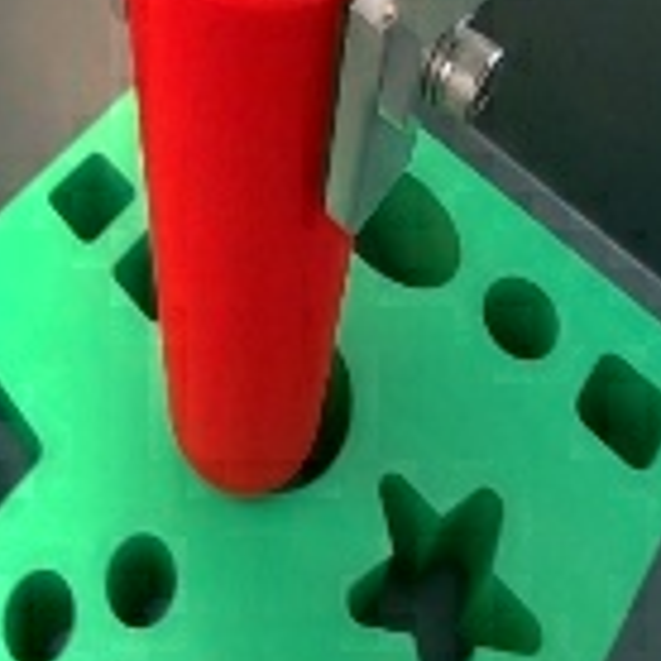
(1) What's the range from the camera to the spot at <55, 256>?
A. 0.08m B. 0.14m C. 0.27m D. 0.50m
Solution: C
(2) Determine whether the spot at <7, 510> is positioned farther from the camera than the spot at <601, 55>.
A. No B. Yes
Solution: A
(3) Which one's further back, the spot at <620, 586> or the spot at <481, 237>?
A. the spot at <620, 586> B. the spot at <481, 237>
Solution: B
